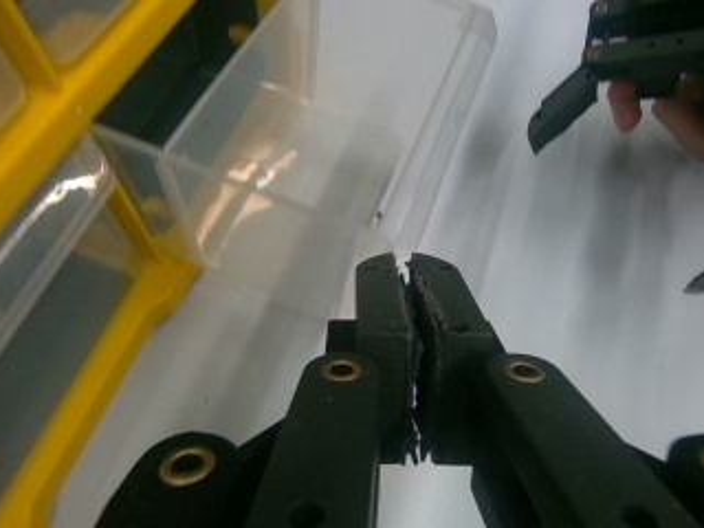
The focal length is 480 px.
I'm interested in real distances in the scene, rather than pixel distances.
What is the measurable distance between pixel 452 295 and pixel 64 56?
0.116 meters

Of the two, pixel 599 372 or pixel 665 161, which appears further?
pixel 665 161

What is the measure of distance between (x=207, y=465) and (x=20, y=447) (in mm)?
152

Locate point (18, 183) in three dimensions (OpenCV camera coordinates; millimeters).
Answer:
(-82, -20, 119)

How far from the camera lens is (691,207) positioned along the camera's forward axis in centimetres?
28.2

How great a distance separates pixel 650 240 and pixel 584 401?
9.84 inches

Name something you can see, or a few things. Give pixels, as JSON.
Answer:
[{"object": "pulled-out clear drawer", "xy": [335, 166]}]

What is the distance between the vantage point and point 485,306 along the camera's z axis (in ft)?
0.798

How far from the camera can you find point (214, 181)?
139 mm

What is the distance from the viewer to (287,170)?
274 mm

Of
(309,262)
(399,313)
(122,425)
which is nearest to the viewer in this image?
(399,313)

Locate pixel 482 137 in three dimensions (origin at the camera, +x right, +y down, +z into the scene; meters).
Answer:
(0.082, -0.079, 0.296)

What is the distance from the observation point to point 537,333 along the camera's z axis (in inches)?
9.38

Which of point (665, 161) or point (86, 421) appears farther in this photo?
point (665, 161)

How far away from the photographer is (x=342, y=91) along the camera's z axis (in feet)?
0.868

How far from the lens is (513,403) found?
0.210 ft

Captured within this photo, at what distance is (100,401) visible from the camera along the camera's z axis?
189 mm

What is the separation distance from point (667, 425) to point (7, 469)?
27.3cm
